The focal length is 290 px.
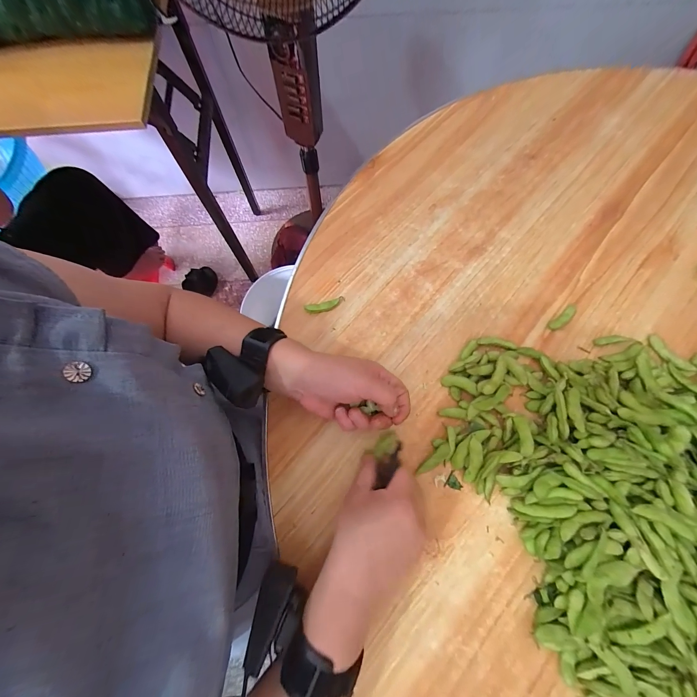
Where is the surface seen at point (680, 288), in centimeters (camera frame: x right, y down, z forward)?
(45.1, -8.2, 39.9)

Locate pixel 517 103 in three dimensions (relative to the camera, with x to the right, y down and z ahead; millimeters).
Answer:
(288, -417, 500)

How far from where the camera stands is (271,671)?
0.254 meters

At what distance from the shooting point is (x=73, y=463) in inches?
6.40

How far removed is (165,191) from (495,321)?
166.9 centimetres

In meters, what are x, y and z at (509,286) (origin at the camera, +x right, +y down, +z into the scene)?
(0.220, -0.084, 0.401)

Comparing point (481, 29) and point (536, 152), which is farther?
point (481, 29)

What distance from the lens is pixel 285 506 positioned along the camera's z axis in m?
0.324

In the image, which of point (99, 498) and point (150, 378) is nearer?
point (99, 498)

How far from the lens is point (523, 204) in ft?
1.448

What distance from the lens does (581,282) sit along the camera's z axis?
0.401 meters

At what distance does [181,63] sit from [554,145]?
3.375ft

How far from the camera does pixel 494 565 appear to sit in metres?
0.307

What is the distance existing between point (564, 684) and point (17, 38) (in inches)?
49.99

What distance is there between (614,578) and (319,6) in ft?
3.006

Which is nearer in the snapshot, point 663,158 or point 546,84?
point 663,158

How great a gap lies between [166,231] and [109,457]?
5.218 ft

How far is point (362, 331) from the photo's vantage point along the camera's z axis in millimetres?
382

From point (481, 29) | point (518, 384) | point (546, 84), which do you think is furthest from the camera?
point (481, 29)

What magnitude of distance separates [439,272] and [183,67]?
1.037 metres

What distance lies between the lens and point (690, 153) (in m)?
0.466

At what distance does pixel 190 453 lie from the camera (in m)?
0.208

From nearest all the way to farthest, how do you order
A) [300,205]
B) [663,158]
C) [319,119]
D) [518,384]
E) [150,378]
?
[150,378] < [518,384] < [663,158] < [319,119] < [300,205]
